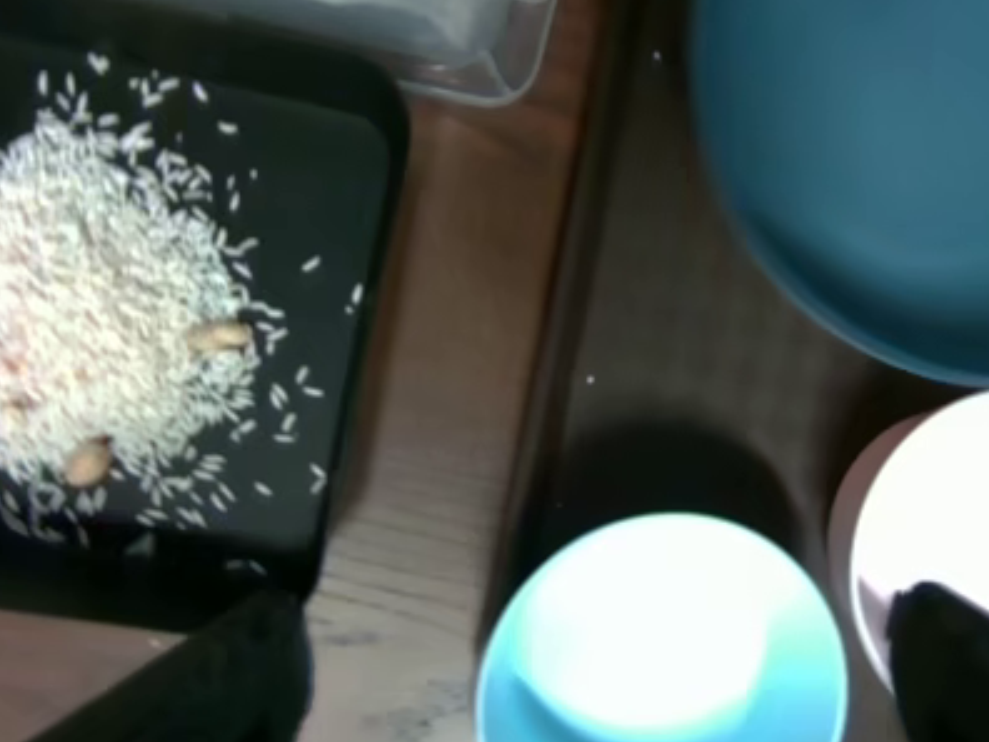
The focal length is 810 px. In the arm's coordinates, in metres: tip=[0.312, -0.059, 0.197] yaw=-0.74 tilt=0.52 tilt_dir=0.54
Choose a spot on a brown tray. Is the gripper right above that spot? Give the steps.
Brown tray: pixel (713, 405)
Where the gripper would land: (496, 456)
Error right in the picture ≈ 0.081 m
Error up in the picture ≈ 0.018 m
Picture right, in the arm's axes = (cos(yaw), sin(yaw)) = (cos(-0.74), sin(-0.74)) = (0.738, -0.674)
Picture up, in the arm's axes = (-sin(yaw), cos(yaw)) = (0.674, 0.738)
Move = error right * picture right + error up * picture up = 0.081 * (0.738, -0.674) + 0.018 * (0.674, 0.738) = (0.072, -0.041) m
New position = tip + move = (0.312, -0.059) + (0.072, -0.041) = (0.384, -0.100) m
Length of the move = sqrt(0.072^2 + (-0.041)^2) = 0.083 m
Lined up (within 0.02 m)? 0.083 >= 0.02, so no
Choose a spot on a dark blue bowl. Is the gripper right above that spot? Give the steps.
Dark blue bowl: pixel (955, 36)
Where the gripper would land: (496, 456)
Error right in the picture ≈ 0.165 m
Error up in the picture ≈ 0.157 m
Picture right, in the arm's axes = (cos(yaw), sin(yaw)) = (cos(-0.74), sin(-0.74)) = (0.738, -0.674)
Picture up, in the arm's axes = (-sin(yaw), cos(yaw)) = (0.674, 0.738)
Move = error right * picture right + error up * picture up = 0.165 * (0.738, -0.674) + 0.157 * (0.674, 0.738) = (0.228, 0.005) m
New position = tip + move = (0.312, -0.059) + (0.228, 0.005) = (0.540, -0.054) m
Length of the move = sqrt(0.228^2 + 0.005^2) = 0.228 m
Lined up (within 0.02 m)? 0.228 >= 0.02, so no
